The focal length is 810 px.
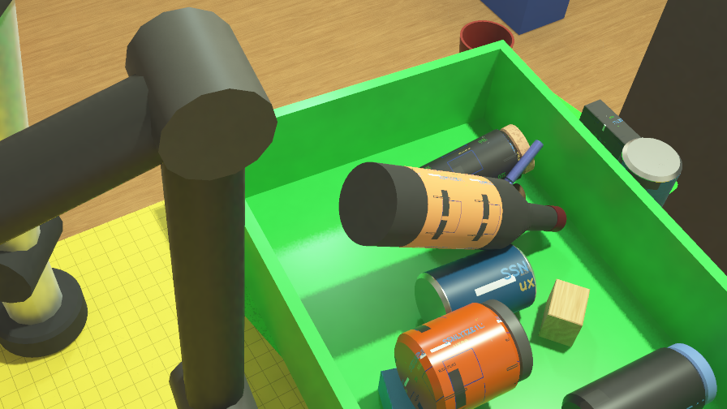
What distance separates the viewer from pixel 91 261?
35.43 inches

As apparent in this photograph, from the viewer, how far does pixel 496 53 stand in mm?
998

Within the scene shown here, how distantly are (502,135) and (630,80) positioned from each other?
1437mm

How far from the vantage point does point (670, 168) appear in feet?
2.888

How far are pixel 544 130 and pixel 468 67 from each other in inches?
4.74

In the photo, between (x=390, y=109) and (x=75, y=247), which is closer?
(x=75, y=247)

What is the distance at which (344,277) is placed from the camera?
90.5 centimetres

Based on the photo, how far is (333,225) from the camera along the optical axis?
3.121ft

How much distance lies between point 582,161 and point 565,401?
28.2 cm

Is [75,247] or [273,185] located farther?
[273,185]

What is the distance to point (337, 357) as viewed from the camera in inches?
33.07

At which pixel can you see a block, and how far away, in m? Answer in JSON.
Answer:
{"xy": [564, 312], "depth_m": 0.840}

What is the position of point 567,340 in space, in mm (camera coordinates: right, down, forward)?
(216, 144, 859)

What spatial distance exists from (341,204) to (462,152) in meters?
0.222

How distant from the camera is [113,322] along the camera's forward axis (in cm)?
85.3

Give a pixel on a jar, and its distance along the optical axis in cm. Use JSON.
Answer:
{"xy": [651, 383], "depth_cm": 76.6}

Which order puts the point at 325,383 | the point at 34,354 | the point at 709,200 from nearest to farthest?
the point at 325,383
the point at 34,354
the point at 709,200

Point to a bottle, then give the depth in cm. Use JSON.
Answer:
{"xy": [437, 209], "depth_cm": 74.0}

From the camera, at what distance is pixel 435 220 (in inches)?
29.15

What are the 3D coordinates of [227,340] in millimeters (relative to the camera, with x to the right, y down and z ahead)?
(-96, 96, 575)
